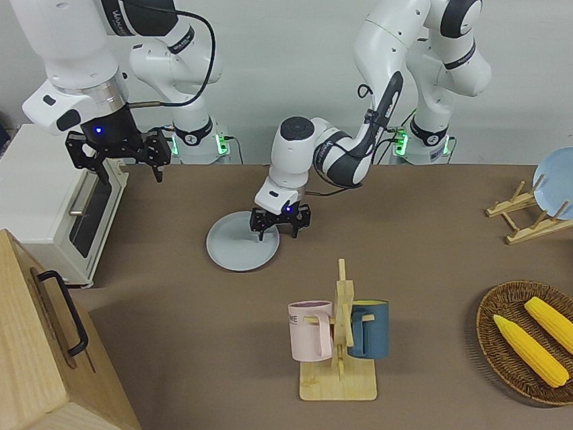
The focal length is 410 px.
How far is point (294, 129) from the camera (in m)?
0.817
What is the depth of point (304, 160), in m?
0.845
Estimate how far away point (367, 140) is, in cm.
85.0
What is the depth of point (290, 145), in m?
0.815
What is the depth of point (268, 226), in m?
1.020
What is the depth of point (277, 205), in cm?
88.8
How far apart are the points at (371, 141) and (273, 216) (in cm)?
30.1
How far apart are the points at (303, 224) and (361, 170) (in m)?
0.252
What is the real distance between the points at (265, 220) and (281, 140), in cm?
25.8
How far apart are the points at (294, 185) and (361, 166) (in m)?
0.149
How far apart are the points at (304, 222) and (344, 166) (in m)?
0.245
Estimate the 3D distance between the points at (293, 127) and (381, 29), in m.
0.254
